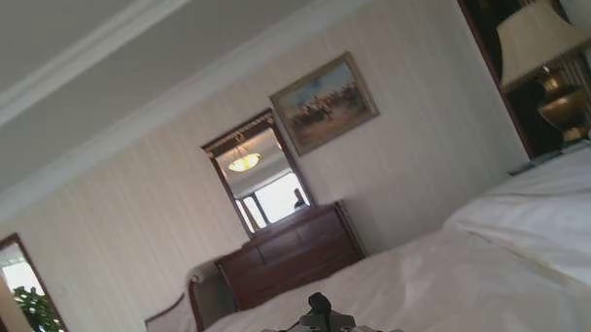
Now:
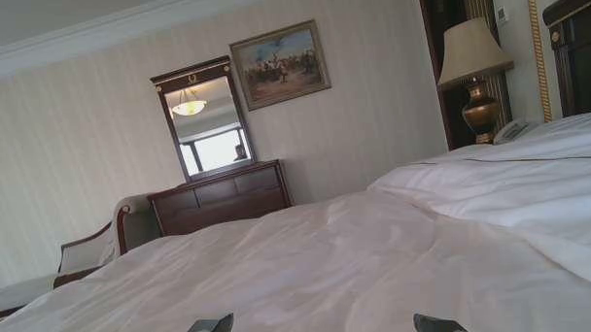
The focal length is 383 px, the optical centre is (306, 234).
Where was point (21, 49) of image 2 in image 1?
[90, 146]
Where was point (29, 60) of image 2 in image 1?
[97, 154]
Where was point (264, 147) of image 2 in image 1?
[322, 189]
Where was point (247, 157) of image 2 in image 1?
[305, 204]
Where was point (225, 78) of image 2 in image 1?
[270, 129]
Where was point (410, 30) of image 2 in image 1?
[454, 36]
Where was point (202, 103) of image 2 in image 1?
[256, 156]
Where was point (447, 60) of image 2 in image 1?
[507, 58]
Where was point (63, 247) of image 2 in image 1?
[146, 321]
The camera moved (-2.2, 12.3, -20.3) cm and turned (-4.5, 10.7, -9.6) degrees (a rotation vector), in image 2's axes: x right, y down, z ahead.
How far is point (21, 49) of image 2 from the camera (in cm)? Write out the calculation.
Match in image 1: (90, 146)
Lens distortion: small
Without the rotation = (90, 146) rotated by (4.5, -10.7, 9.6) degrees = (0, 52)
Disparity in x = 0 - 21 = -21 px
Pixels from centre = 0 - 306 = -306 px
Depth = (focal length × move right - pixels from centre × move ahead) / disparity = (383 × (-2.2) - (-306) × (-20.3)) / (-21) = (-842.6 - 6211.8) / (-21) = -7054.4 / (-21) = 335.9 cm
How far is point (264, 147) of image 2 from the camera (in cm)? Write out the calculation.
Match in image 1: (322, 189)
Lens distortion: small
Without the rotation = (322, 189) rotated by (4.5, -10.7, 9.6) degrees = (260, 155)
Disparity in y = 155 - 147 = 8 px, too small to triangulate
Estimated depth ≈ 358.5 cm
